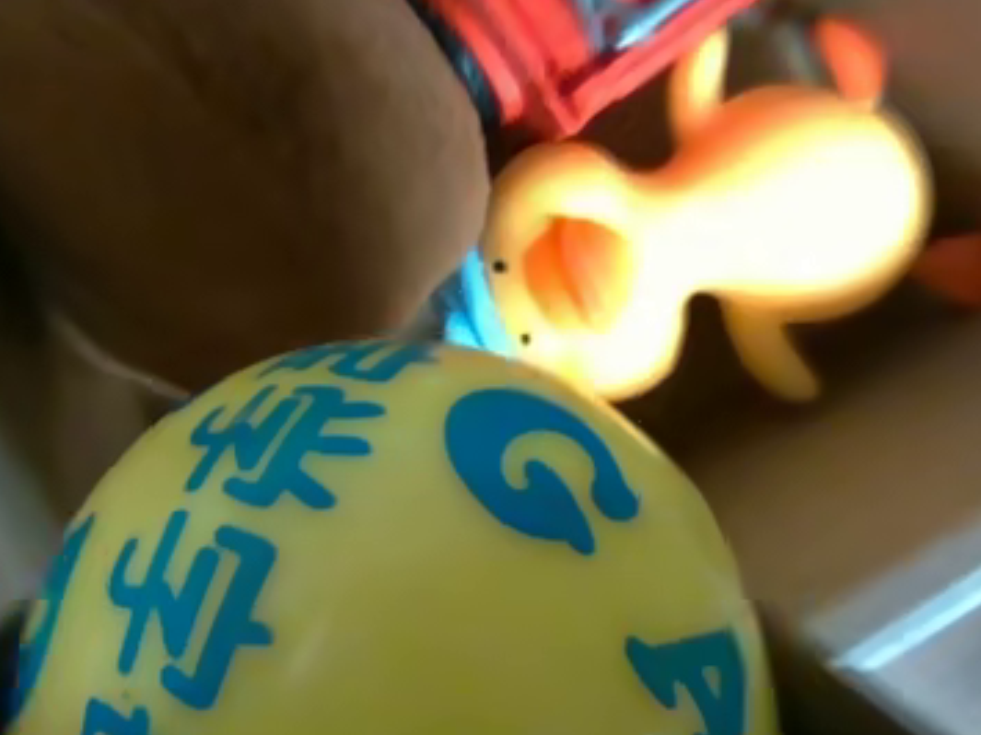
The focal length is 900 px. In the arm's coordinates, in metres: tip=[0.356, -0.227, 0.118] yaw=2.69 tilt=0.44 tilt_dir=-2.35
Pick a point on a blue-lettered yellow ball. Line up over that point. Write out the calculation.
Blue-lettered yellow ball: at (388, 592)
Where the gripper would land: (299, 421)
Offset right in the picture ≈ -0.004 m
Offset up in the picture ≈ 0.016 m (measured parallel to the ground, though from here the point appears below the landing spot)
Picture right, in the arm's axes = (cos(yaw), sin(yaw)) = (cos(2.69), sin(2.69)) = (-0.900, 0.436)
Picture up, in the arm's axes = (-sin(yaw), cos(yaw)) = (-0.436, -0.900)
Move = offset right * picture right + offset up * picture up = -0.004 * (-0.900, 0.436) + 0.016 * (-0.436, -0.900) = (-0.003, -0.016) m
Goal = tip + move = (0.356, -0.227) + (-0.003, -0.016) = (0.353, -0.243) m
Length of the move = sqrt((-0.003)^2 + (-0.016)^2) = 0.016 m
Already lined up (within 0.02 m)? 0.016 < 0.02, so yes
